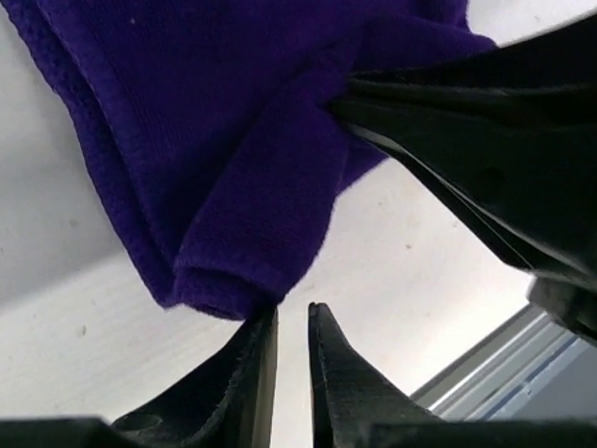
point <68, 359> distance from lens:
0.179 m
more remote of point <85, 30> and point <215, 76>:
point <215, 76>
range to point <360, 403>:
0.078 m
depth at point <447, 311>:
0.300 m
